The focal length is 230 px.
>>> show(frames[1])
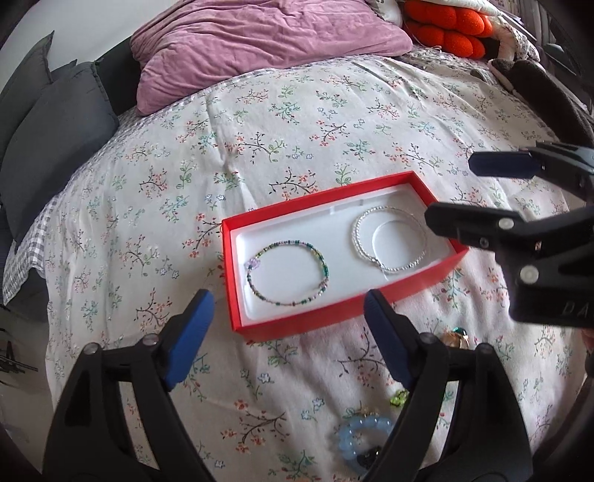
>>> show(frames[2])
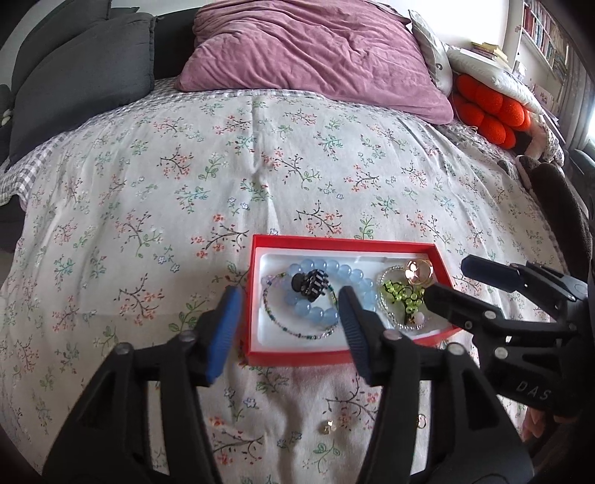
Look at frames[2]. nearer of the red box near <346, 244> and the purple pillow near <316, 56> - the red box
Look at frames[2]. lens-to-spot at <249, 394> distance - 0.14 m
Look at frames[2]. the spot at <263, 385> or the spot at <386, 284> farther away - the spot at <386, 284>
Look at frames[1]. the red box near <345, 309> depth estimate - 0.14 m
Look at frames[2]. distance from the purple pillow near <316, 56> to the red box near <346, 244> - 0.52 m
